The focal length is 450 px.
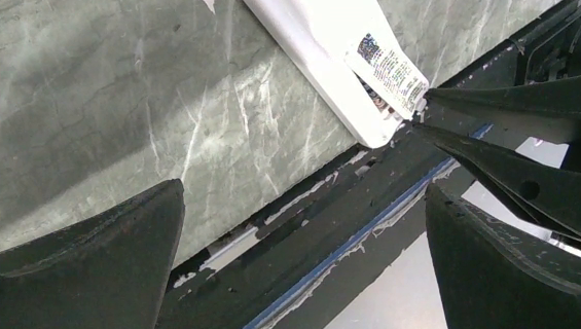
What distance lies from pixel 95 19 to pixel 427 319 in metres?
0.416

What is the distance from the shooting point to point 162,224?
0.439 ft

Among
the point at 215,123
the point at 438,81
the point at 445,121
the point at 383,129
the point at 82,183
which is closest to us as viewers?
the point at 82,183

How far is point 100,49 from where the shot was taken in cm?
14.8

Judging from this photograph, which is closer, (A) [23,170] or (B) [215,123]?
(A) [23,170]

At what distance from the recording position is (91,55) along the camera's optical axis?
14.7cm

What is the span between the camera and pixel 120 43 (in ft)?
0.497

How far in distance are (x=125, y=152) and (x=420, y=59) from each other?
0.183m

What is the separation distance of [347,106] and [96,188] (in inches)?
4.61

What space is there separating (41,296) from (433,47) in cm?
25.5

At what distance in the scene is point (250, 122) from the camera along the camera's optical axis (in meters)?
0.202

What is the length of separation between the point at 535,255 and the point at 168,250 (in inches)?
3.98

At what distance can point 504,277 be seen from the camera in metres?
0.083

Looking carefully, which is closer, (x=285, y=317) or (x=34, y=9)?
(x=34, y=9)

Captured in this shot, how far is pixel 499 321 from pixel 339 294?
8.89 inches

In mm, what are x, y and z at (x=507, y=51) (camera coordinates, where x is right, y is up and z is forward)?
(177, 91, 344)

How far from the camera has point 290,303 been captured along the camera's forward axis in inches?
10.67

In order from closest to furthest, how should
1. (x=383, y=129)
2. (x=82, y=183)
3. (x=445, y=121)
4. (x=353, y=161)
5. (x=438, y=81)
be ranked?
1. (x=82, y=183)
2. (x=383, y=129)
3. (x=353, y=161)
4. (x=438, y=81)
5. (x=445, y=121)

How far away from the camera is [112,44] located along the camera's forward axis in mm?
150

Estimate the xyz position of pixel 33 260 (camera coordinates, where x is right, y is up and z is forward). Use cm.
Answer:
(-4.7, -1.8, 8.6)

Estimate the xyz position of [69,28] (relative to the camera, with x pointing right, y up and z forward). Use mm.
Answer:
(-69, 43, 140)

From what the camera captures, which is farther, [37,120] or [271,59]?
[271,59]

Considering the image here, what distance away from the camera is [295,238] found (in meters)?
0.256
